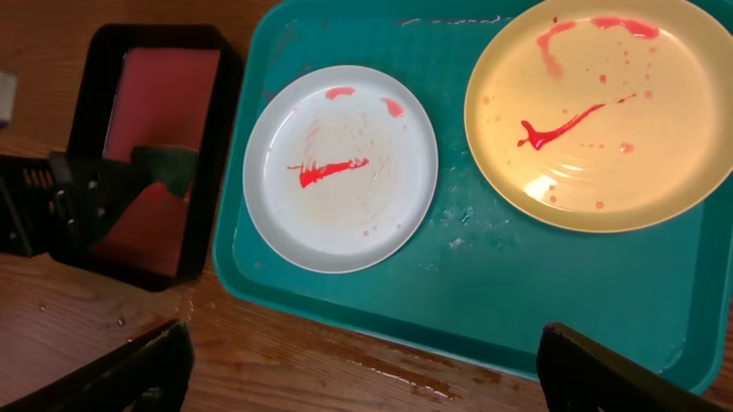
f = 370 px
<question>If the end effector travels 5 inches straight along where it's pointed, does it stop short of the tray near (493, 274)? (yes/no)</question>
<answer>yes</answer>
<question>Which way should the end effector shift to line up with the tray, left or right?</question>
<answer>right</answer>
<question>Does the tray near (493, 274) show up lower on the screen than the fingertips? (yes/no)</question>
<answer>no</answer>
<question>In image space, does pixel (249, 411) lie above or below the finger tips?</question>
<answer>below</answer>
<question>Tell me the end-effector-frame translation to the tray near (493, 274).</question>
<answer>4.1 inches right, 4.1 inches down, 7.0 inches forward</answer>
